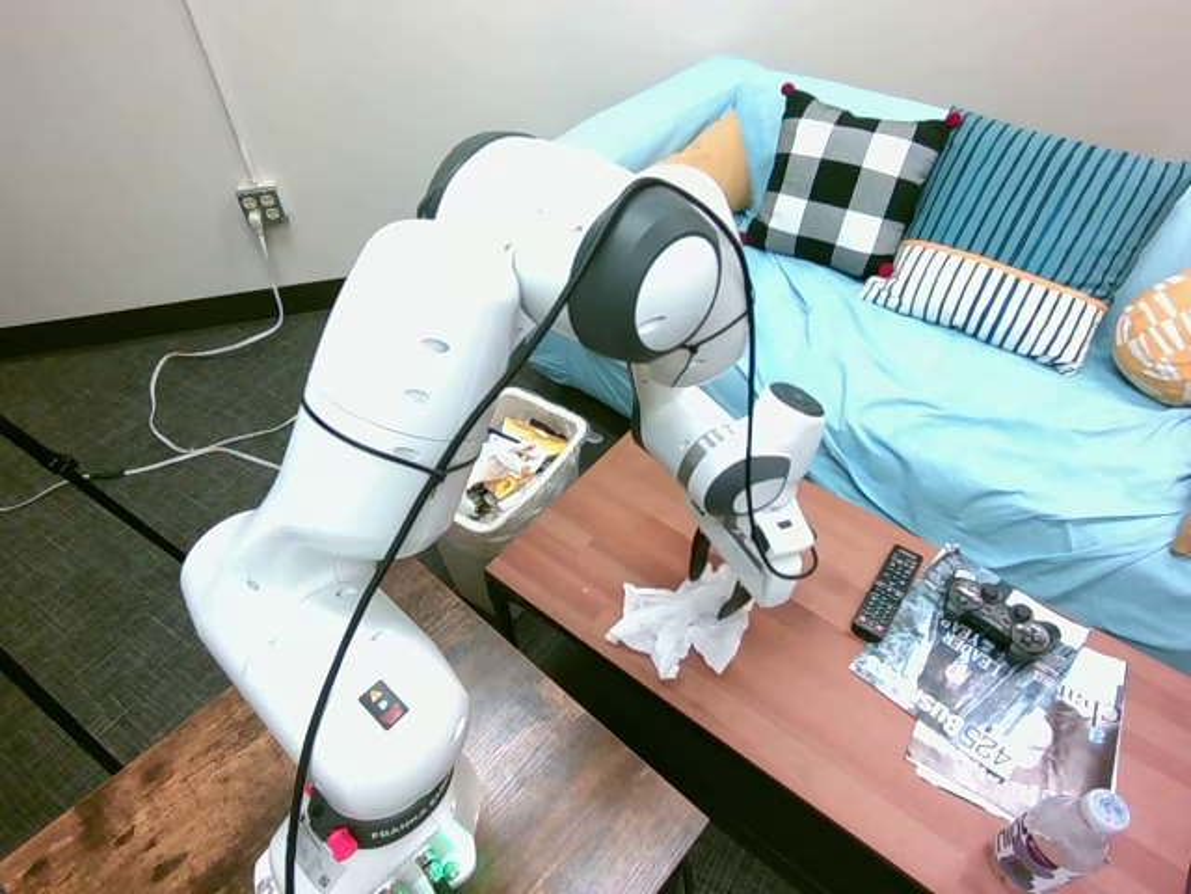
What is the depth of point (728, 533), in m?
0.930
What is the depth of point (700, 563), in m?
1.019
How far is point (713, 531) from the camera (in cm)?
95.8
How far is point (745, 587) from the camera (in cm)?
92.5
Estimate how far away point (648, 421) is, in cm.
81.3
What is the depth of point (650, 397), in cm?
77.9
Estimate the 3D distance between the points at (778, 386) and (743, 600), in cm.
30.1
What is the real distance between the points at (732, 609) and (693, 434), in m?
0.296
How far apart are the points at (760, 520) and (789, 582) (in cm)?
8.7
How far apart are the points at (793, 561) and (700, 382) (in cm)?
35.3
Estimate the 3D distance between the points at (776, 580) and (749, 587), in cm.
6.8
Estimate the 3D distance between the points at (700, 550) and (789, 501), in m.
0.182
